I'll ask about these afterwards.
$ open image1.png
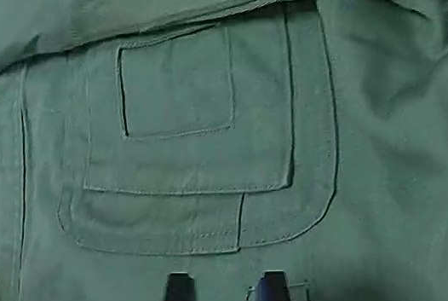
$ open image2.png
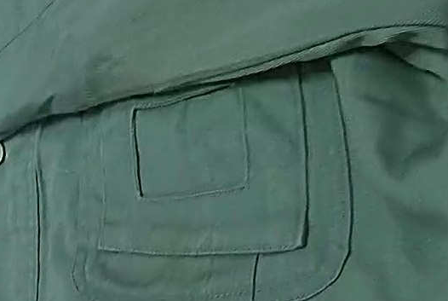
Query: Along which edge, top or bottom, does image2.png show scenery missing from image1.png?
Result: Top
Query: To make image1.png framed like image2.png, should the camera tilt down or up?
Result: Up
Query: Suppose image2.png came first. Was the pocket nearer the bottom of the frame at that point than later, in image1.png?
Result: Yes
